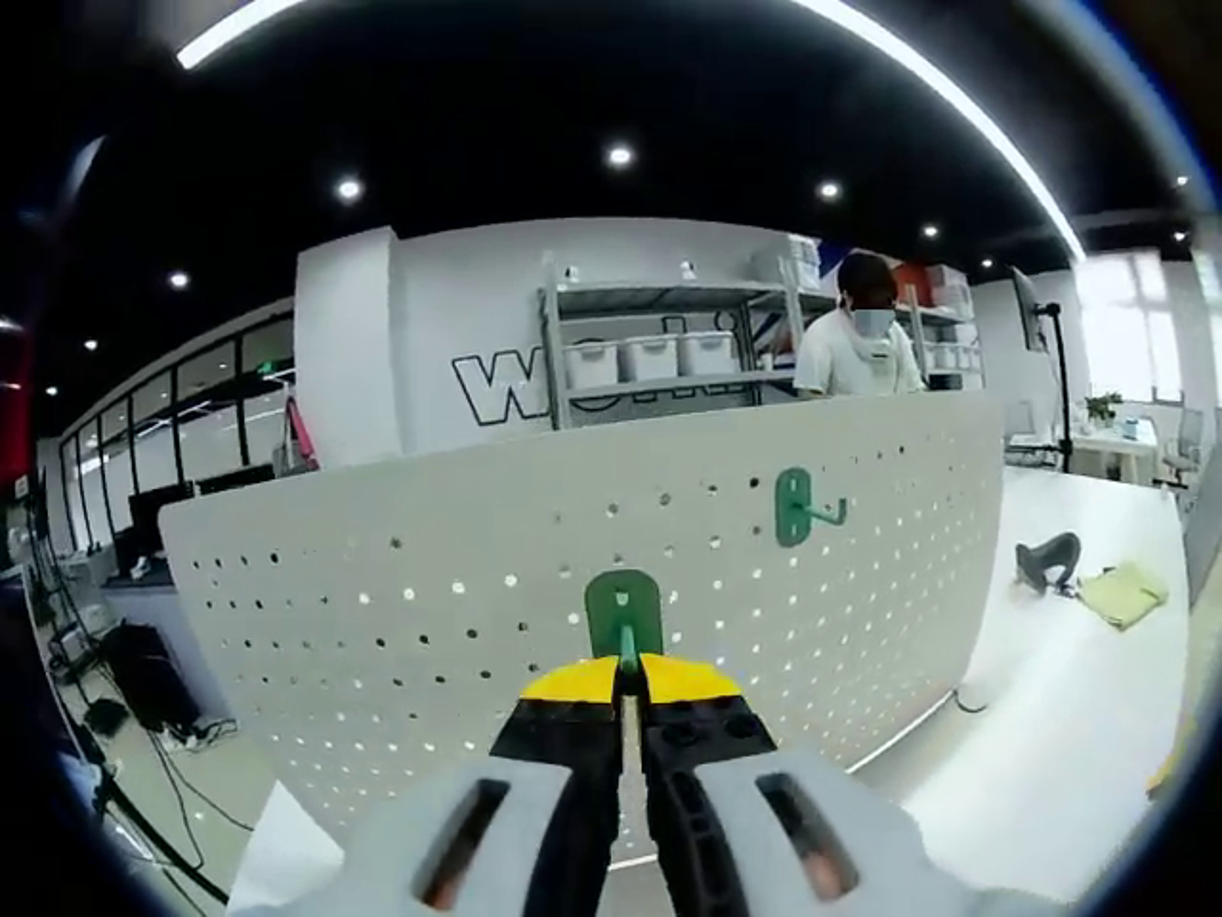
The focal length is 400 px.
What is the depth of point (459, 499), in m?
0.170
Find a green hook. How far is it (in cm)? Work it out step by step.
Location: (623, 616)
Opposite edges: (591, 634), (662, 628)
Size in the image = √((662 − 591)² + (634 − 628)²) = 71 px
Physical size ≈ 2.3 cm
Distance = focal length × physical size ÷ size in the image = 400 × 2.3 ÷ 71 = 13.0 cm
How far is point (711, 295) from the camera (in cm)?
235.5
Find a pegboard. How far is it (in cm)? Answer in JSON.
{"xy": [421, 574], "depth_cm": 16.9}
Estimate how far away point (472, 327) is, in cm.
239.2
